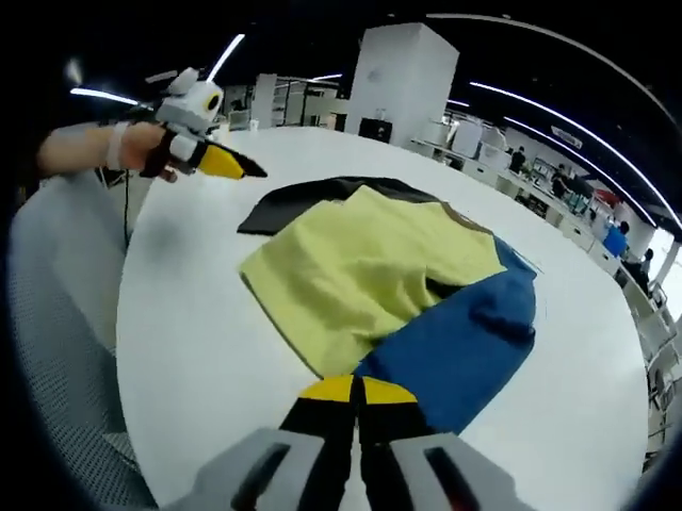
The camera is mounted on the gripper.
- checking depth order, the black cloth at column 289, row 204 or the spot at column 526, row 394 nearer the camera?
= spot at column 526, row 394
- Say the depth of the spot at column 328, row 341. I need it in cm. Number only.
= 15.6
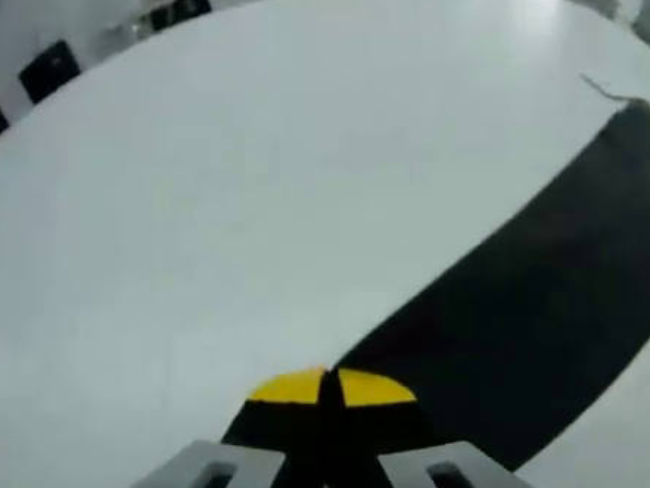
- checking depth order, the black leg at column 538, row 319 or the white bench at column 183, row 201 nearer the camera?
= black leg
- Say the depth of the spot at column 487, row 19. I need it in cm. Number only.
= 34.5
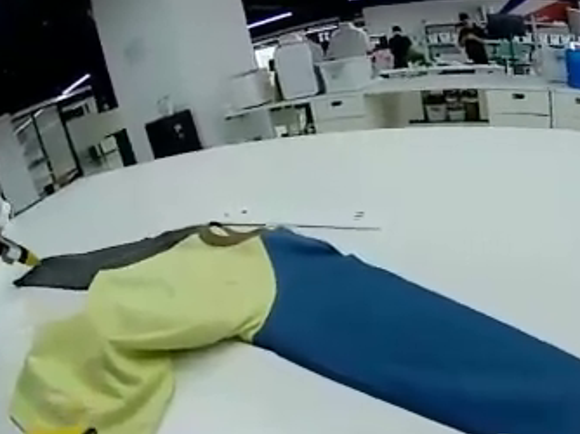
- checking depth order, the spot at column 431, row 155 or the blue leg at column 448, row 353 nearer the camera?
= blue leg at column 448, row 353
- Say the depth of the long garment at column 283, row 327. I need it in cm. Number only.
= 31.0
